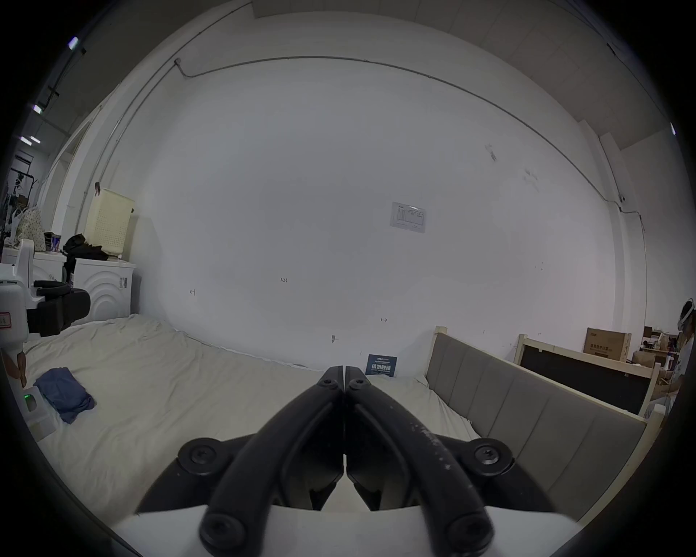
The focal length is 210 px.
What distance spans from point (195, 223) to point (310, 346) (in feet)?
3.684

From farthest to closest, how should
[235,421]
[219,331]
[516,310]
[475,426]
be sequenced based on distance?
1. [516,310]
2. [219,331]
3. [475,426]
4. [235,421]

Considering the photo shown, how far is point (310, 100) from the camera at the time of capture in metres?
1.183

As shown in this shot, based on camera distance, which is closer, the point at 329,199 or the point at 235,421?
the point at 235,421

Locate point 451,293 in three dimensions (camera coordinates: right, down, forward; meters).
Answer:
(0.650, 0.091, 1.195)

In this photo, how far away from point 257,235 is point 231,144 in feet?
2.590

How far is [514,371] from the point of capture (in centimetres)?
46.3

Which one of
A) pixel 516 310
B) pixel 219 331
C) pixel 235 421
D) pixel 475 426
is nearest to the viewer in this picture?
pixel 235 421

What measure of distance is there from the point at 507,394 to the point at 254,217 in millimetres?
1480

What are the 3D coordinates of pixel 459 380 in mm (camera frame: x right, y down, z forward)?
(475, 431, 729)

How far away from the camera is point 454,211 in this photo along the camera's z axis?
1.217 metres

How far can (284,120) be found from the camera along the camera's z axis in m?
1.167

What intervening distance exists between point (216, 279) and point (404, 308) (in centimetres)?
117.2

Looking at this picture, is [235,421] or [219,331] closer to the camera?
[235,421]

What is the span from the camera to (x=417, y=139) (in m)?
1.220

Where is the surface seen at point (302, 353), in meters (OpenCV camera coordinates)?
(-0.269, 0.433, 1.134)

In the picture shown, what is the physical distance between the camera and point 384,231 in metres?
1.189

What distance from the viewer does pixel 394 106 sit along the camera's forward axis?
1.221 meters

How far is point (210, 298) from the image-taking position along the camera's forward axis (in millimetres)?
1118

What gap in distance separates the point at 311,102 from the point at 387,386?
197.5cm

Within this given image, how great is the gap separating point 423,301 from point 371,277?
0.351 m

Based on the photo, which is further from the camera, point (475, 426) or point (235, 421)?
point (475, 426)

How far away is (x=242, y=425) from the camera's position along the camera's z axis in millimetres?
466
